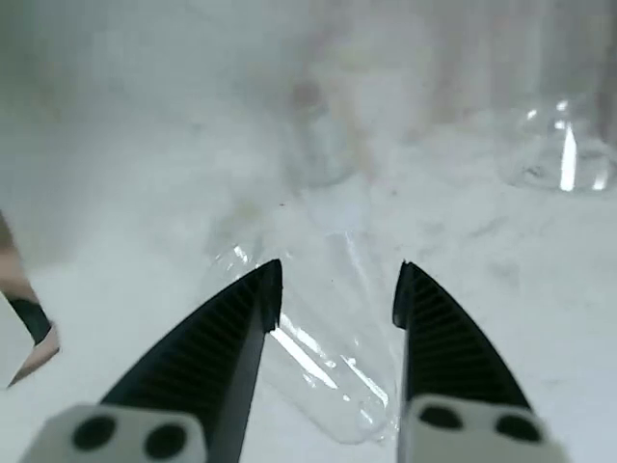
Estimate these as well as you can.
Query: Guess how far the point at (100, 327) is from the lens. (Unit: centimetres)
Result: 18.6 cm or so.
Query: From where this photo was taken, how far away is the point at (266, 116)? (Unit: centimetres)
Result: Close to 15.5 cm.
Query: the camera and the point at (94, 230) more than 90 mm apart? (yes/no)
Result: Yes.
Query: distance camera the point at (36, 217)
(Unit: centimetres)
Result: 16.6 cm from the camera.
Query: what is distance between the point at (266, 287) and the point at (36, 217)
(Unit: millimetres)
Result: Somewhere around 103 mm.
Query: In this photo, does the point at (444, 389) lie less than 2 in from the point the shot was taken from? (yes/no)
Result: No.
